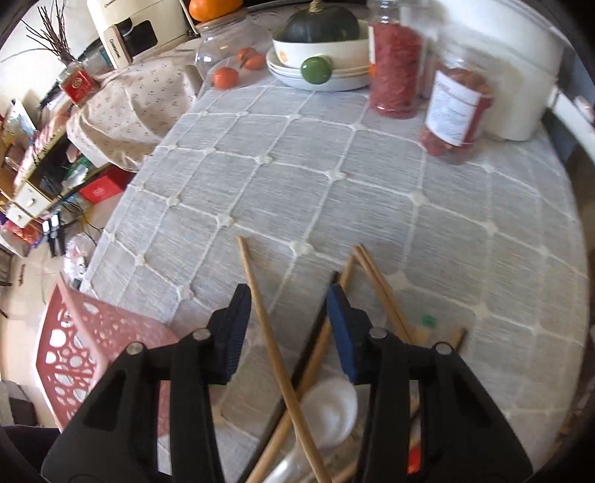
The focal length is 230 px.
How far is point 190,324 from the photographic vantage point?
15.4cm

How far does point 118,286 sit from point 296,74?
12.05 inches

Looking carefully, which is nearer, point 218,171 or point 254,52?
point 218,171

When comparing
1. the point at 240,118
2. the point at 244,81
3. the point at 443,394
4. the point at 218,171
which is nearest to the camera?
the point at 443,394

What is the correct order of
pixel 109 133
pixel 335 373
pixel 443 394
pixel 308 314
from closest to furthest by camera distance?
pixel 443 394 → pixel 335 373 → pixel 308 314 → pixel 109 133

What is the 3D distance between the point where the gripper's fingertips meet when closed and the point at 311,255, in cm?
3.9

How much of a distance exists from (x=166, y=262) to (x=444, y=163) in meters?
0.27

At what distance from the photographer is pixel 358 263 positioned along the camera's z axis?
0.490 feet

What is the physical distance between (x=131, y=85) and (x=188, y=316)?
20.23 inches

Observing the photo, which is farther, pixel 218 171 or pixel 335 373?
pixel 218 171

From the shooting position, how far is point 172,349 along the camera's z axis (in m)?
0.07

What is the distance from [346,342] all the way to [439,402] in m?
0.04

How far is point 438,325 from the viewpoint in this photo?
4.61 inches

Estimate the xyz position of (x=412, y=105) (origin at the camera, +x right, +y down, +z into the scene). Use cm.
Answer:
(13.3, -13.6, 18.9)

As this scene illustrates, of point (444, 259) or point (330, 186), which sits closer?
point (444, 259)

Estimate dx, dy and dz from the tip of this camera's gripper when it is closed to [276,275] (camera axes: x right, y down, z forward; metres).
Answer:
(-0.007, -0.005, 0.027)

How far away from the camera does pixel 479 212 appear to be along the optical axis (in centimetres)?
14.1

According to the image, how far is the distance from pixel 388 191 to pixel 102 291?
0.30m

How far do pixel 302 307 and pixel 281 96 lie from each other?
254mm

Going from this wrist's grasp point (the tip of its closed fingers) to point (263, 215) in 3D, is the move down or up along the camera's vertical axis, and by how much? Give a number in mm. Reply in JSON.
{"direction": "up", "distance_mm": 49}

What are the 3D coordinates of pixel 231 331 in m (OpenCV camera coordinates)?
(-0.021, 0.037, 0.080)

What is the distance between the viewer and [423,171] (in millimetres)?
169

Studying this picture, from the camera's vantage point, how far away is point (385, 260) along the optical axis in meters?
0.15

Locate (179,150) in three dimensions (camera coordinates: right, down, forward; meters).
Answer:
(-0.137, -0.106, 0.254)

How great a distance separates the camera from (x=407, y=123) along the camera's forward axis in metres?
0.20

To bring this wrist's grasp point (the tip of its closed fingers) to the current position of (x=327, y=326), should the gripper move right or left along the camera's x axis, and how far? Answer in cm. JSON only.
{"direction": "right", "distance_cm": 2.5}

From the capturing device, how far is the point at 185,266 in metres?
0.18
